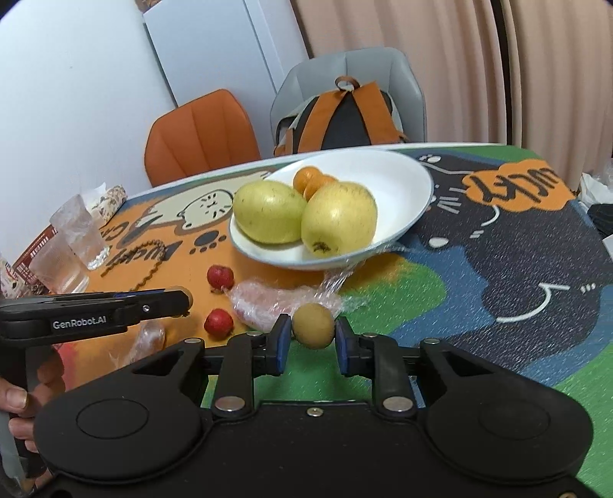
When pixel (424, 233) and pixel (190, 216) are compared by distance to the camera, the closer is pixel (424, 233).
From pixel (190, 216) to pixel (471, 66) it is 142.4 cm.
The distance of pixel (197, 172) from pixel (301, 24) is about 92.6 cm.
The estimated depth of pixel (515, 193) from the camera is 26.3 cm.
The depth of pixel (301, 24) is 111.2 cm.
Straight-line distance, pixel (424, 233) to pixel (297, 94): 72.6 cm.
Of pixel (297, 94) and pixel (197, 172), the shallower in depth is pixel (297, 94).
